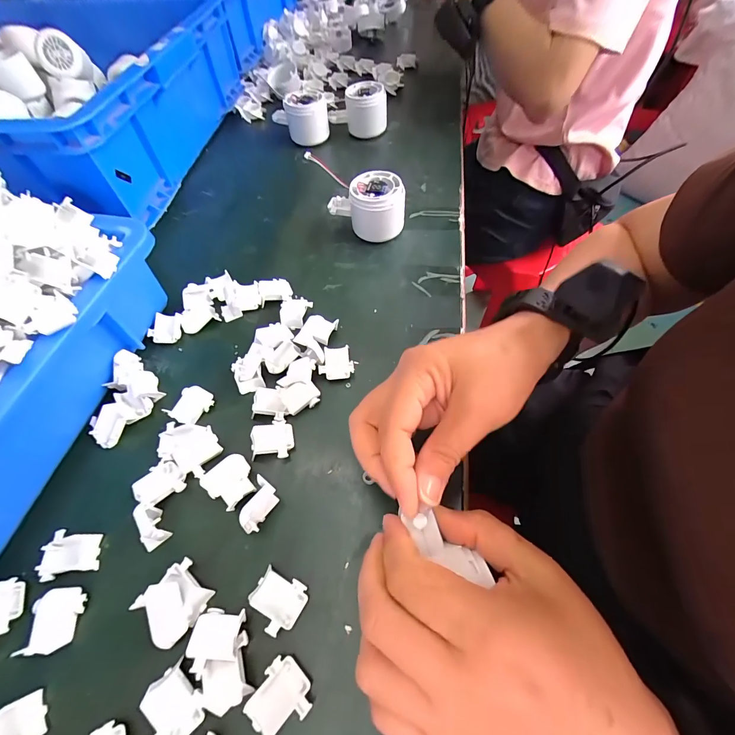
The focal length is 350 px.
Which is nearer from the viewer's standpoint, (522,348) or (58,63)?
(522,348)

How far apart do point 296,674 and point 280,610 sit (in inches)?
1.26

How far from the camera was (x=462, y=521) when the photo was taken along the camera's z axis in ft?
0.608

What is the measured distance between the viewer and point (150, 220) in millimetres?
401

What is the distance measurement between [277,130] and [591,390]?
563 mm

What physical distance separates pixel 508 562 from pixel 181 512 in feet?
0.704

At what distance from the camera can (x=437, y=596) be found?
146 millimetres

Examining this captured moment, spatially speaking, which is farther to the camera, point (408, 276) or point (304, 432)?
point (408, 276)

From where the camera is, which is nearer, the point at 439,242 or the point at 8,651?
the point at 8,651

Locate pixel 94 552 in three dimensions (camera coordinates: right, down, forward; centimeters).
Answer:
(-18.5, 12.5, 23.5)

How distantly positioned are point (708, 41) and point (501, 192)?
192.8 cm

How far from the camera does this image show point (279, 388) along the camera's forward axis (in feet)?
0.938

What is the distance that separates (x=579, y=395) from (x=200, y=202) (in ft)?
1.701

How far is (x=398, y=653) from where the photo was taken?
0.474ft

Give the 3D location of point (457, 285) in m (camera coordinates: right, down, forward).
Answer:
(0.091, -0.082, 0.350)

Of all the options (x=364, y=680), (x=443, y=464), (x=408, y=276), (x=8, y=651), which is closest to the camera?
(x=364, y=680)

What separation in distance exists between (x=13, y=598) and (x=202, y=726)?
0.147 metres

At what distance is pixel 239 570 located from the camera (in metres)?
0.228

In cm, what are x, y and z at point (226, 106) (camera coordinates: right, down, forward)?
(-22.3, -41.2, 54.9)

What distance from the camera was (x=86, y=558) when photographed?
232 millimetres

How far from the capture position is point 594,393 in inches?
15.05

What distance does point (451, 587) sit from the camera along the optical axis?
0.150 metres

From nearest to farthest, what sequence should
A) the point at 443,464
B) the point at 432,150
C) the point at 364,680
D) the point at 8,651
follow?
the point at 364,680 → the point at 443,464 → the point at 8,651 → the point at 432,150
